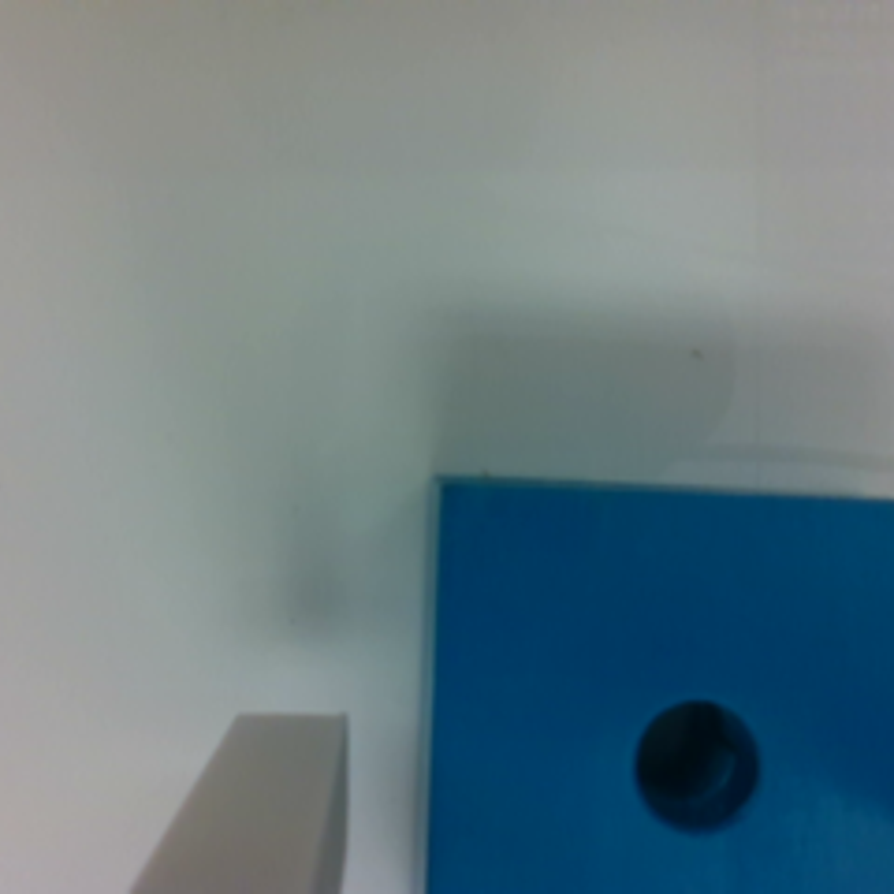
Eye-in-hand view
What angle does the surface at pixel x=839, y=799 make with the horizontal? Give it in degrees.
2°.
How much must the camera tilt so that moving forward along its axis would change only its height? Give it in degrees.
5°.
